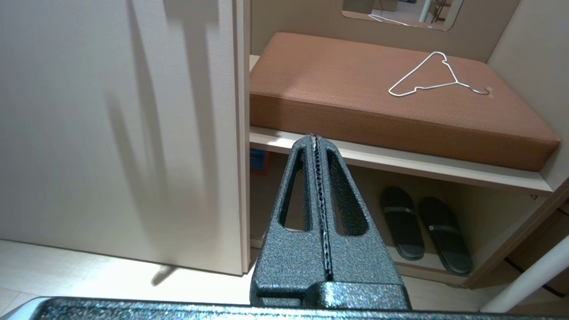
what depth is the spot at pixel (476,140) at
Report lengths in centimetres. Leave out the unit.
61.2
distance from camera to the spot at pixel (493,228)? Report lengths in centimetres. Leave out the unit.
75.9
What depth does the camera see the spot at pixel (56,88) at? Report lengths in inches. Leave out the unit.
19.5
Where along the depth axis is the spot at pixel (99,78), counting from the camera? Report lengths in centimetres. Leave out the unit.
47.2
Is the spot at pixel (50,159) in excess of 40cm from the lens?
Yep.
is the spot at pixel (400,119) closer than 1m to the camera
Yep.
